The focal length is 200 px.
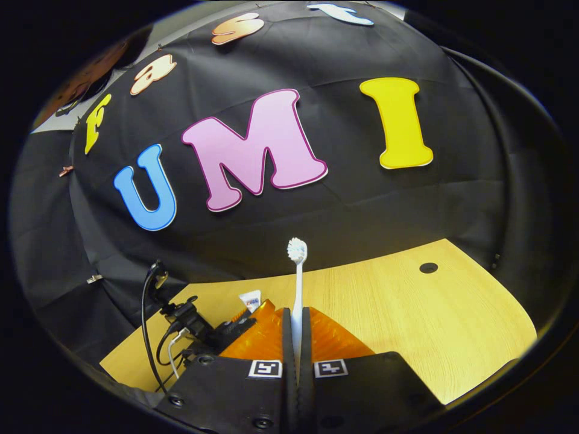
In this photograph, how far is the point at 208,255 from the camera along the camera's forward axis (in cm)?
67.7

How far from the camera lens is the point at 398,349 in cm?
24.0

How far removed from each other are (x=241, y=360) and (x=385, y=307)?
43.3 cm

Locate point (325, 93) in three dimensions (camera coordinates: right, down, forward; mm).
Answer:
(94, -382, 417)

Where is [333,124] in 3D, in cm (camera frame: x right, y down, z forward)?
(11.5, -28.1, 45.3)

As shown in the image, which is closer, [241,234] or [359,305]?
[359,305]

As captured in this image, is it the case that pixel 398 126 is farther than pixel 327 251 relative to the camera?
No

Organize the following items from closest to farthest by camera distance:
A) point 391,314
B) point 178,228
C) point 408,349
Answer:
point 408,349
point 391,314
point 178,228

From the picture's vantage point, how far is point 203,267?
71.6 centimetres

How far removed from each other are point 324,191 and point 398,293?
37.4 centimetres

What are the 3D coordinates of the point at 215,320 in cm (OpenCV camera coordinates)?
(-23.5, 36.7, 49.3)

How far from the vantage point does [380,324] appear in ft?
1.074

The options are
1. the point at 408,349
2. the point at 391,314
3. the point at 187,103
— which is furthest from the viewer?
the point at 187,103

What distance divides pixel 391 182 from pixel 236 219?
1.603 feet

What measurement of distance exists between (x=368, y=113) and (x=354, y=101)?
2.14 inches

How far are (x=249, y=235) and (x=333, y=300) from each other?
348mm

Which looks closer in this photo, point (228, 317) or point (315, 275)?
point (228, 317)

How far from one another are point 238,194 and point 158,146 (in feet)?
1.184

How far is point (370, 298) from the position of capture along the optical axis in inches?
16.76

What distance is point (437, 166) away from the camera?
0.442 m

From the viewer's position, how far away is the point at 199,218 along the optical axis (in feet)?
2.000

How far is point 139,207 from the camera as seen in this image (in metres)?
0.601

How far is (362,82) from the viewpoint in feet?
1.251
